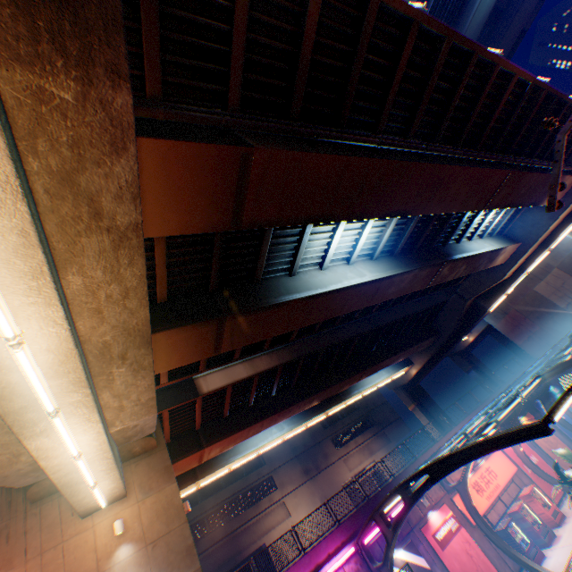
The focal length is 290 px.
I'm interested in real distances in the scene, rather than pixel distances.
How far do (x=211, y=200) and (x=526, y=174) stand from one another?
17.1 metres

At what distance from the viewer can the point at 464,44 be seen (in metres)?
9.31

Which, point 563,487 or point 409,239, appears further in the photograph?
point 563,487

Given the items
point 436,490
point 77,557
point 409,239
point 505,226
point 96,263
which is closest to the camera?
point 96,263

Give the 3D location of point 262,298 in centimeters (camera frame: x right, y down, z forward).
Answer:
(-89, 45, 1075)

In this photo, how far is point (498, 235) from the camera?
23.3 m

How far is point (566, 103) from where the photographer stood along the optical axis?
50.6ft

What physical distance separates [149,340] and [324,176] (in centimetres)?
639

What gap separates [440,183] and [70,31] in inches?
459

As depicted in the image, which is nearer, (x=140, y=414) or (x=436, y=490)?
(x=140, y=414)

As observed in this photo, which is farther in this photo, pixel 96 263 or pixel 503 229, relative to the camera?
pixel 503 229

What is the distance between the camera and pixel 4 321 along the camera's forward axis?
4367mm

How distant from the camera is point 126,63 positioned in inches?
151

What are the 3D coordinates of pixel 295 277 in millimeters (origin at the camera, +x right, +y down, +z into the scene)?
(402, -363, 12242)

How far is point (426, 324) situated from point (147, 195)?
30.9m

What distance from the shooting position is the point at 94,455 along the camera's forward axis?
8289 mm

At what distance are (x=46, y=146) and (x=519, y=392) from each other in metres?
17.0

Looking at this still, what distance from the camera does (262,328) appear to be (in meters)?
11.3

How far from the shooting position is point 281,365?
18.1 m

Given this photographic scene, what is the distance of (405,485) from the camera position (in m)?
11.4

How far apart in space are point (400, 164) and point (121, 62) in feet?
26.6

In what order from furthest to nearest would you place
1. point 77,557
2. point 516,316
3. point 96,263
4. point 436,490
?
point 516,316 → point 436,490 → point 77,557 → point 96,263

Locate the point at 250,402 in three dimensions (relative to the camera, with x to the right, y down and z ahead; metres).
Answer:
(-2.34, 7.73, 18.95)
